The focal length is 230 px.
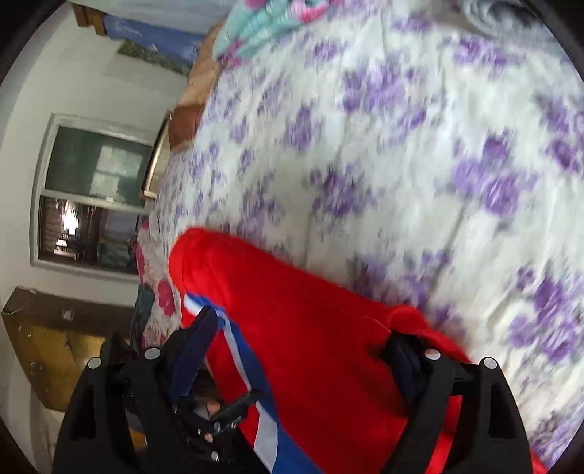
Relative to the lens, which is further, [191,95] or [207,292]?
[191,95]

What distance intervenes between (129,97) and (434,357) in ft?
6.05

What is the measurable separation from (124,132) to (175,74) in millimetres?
559

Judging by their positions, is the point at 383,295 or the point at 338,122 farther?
the point at 338,122

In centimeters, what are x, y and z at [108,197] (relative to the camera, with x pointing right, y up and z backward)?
(-140.6, 38.9, -124.8)

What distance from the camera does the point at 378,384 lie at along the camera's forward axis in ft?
0.33

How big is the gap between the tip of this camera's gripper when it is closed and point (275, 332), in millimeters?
35

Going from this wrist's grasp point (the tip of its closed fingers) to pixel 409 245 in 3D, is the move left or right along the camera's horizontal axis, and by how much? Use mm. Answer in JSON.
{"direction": "right", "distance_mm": 62}

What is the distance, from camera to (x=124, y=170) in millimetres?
1259

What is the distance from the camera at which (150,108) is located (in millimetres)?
1112

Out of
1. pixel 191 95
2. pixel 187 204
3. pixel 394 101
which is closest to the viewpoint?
pixel 394 101

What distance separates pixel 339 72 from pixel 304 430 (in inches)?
11.47

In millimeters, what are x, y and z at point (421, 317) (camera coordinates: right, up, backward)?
(61, -33, -92)

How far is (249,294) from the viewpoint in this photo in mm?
166

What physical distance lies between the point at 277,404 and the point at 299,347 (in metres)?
0.06

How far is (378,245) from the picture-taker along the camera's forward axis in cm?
12.7

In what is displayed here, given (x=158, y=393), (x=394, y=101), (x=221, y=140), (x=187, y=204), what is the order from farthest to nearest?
1. (x=187, y=204)
2. (x=221, y=140)
3. (x=394, y=101)
4. (x=158, y=393)

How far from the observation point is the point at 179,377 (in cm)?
6.7

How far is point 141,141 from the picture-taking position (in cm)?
120.6

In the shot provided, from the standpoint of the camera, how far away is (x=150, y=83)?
100.8cm

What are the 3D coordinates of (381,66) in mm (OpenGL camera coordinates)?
(71, 147, -126)

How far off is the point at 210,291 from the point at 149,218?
2.452ft

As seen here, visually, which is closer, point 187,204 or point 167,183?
point 187,204

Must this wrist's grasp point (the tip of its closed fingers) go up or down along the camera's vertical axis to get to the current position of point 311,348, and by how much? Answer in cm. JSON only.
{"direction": "down", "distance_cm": 2.6}

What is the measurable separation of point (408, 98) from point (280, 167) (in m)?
0.12

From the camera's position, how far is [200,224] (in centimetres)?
34.8

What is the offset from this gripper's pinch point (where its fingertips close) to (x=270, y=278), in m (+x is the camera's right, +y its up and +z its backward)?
(-0.018, 0.015, -0.028)
